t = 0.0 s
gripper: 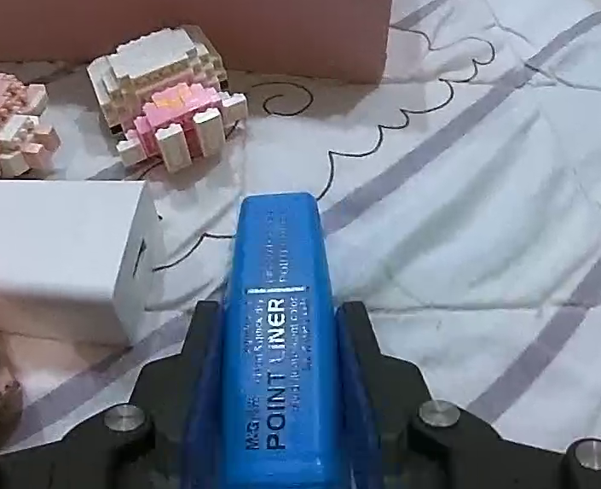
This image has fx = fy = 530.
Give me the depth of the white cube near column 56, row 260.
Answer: The depth is 4.5in.
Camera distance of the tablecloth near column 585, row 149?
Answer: 6.4in from the camera.
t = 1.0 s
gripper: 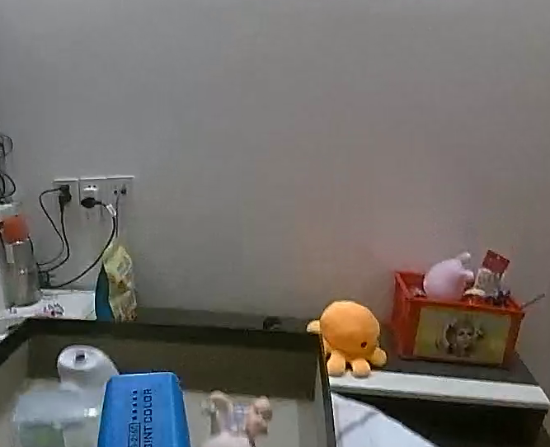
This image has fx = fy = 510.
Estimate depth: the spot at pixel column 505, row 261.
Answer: Roughly 52.6in.
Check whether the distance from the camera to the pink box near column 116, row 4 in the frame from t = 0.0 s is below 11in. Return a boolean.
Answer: True
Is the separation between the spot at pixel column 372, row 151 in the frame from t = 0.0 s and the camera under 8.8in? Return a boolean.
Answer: True
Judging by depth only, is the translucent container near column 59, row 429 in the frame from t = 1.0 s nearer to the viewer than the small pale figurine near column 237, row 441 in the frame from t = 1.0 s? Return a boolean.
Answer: True
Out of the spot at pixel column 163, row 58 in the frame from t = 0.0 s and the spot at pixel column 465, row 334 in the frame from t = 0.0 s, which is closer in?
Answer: I'd say the spot at pixel column 465, row 334 in the frame from t = 0.0 s.
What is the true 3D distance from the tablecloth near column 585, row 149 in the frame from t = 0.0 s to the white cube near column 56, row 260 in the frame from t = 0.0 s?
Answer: About 6.6in.
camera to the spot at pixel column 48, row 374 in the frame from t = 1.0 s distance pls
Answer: Around 16.9in.
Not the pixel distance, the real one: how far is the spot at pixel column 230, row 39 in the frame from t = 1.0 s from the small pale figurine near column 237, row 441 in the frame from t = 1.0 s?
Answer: About 47.1in apart.
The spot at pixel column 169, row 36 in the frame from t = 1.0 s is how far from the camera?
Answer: It's 51.6in away.
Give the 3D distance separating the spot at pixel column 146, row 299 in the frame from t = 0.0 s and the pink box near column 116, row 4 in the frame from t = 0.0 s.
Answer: About 4.4in, straight-line.
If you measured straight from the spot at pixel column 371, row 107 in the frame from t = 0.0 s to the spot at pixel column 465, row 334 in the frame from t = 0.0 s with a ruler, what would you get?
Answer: I'd say 3.4in.
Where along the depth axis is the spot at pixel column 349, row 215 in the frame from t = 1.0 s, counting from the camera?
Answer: Roughly 54.4in.
